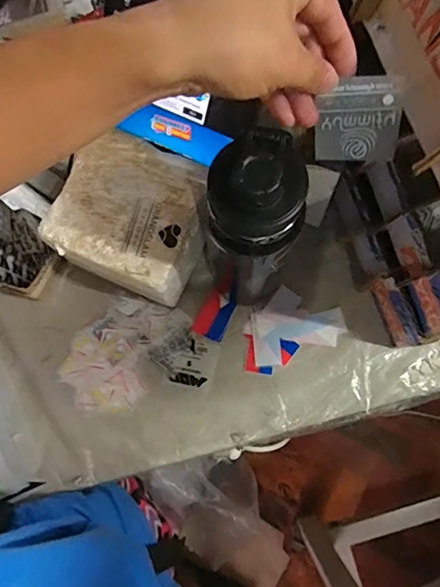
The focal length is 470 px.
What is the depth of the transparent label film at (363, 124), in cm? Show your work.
Endpoints: (314, 127), (399, 127)
Physical size ≈ 5.8 cm
Size in pixels = 399 − 314 = 85 px
Depth = focal length × physical size / size in pixels = 470 × 5.8 / 85 = 32.1 cm
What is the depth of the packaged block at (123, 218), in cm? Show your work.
Endpoints: (65, 182), (203, 245)
Physical size ≈ 16.5 cm
Size in pixels = √((203 − 65)² + (245 − 182)²) = 152 px
Depth = focal length × physical size / size in pixels = 470 × 16.5 / 152 = 51.0 cm
